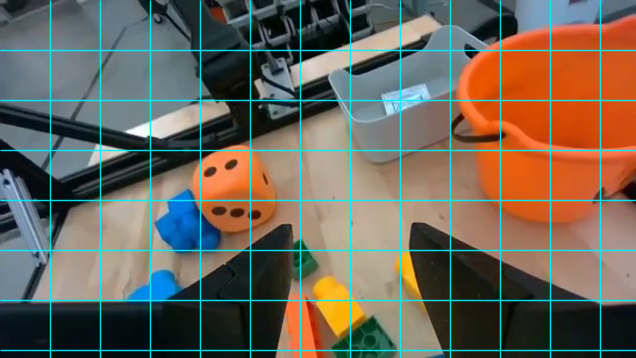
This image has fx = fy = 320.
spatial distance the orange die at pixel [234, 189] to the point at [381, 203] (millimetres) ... 173
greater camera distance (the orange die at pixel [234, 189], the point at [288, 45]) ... point at [288, 45]
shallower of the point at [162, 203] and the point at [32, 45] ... point at [162, 203]
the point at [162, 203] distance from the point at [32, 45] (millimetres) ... 5741
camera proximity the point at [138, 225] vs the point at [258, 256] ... point at [258, 256]
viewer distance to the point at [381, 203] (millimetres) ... 385
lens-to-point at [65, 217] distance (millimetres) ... 544
